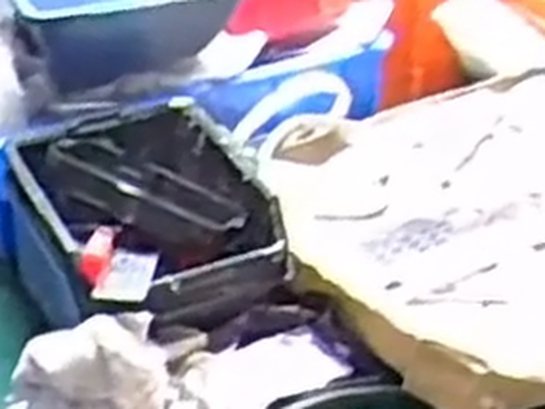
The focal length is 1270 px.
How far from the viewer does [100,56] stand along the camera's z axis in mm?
723

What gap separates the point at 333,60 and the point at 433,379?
25.5 centimetres

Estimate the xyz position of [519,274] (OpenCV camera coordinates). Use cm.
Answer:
(12.9, 3.6, 69.0)

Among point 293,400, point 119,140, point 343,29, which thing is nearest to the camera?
point 293,400

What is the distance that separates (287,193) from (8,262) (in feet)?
0.567

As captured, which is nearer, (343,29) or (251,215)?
(251,215)

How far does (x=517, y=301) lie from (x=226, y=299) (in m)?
0.149

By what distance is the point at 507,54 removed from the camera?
2.834 feet

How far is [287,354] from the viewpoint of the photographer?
65.6 centimetres

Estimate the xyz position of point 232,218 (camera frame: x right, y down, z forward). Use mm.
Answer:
(-21, 8, 678)

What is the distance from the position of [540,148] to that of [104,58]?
0.911 ft

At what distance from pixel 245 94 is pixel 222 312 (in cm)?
15.6

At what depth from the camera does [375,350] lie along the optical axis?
64.7 centimetres

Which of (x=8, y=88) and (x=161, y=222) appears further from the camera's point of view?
(x=8, y=88)

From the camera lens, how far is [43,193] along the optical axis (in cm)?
65.0

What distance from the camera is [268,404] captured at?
62.7 cm

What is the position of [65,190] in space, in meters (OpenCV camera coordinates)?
(-0.109, -0.007, 0.669)

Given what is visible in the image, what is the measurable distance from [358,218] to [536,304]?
0.112 metres

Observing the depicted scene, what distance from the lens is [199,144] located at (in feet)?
2.342

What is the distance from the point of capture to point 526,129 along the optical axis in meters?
0.829

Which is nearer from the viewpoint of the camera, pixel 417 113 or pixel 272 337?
pixel 272 337

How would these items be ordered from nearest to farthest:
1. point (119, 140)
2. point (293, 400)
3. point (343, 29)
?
point (293, 400)
point (119, 140)
point (343, 29)

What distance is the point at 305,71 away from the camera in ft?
2.525
